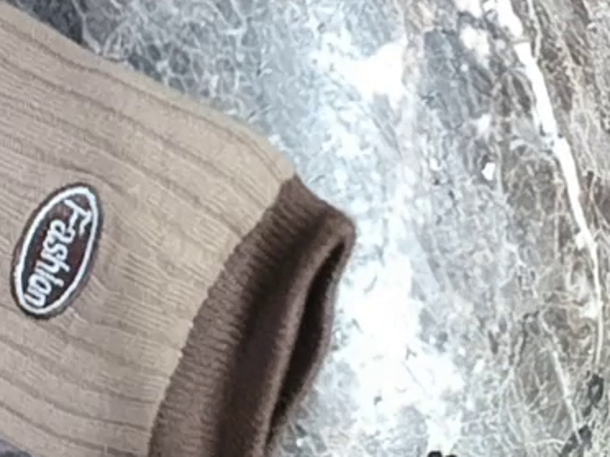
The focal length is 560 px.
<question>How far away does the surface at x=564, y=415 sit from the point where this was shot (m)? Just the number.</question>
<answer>0.146</answer>
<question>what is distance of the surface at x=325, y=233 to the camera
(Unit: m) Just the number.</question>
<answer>0.108</answer>
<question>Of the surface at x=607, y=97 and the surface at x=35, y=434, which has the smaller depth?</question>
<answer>surface at x=35, y=434</answer>
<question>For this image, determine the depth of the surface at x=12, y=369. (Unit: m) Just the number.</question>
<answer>0.098</answer>
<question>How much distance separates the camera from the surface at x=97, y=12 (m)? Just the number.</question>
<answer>0.099</answer>
